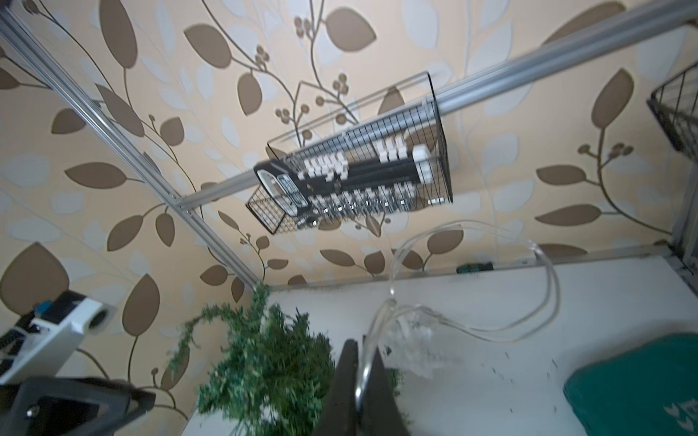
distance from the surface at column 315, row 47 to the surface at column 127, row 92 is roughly 51.9 centimetres
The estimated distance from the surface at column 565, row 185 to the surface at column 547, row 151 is 8.5 centimetres.
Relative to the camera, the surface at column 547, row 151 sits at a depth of 45.7 centimetres.
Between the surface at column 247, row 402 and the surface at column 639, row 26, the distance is 64.0 centimetres.
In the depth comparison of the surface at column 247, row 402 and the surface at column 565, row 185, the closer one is the surface at column 247, row 402.
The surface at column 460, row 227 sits 60.1 centimetres from the camera.
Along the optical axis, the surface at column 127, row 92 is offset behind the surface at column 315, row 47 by 16.2 centimetres.
